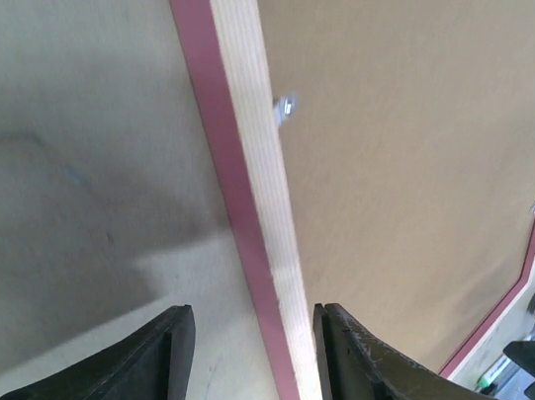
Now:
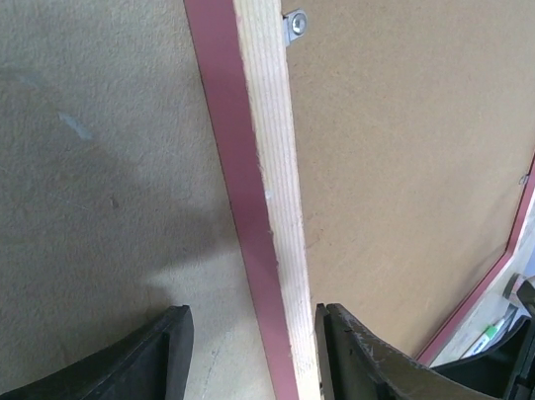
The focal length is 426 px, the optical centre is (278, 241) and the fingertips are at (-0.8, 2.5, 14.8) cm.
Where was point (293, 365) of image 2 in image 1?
[291, 379]
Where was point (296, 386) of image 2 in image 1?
[299, 397]
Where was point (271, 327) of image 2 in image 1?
[274, 338]
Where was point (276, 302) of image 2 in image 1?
[276, 309]
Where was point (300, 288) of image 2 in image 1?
[294, 285]
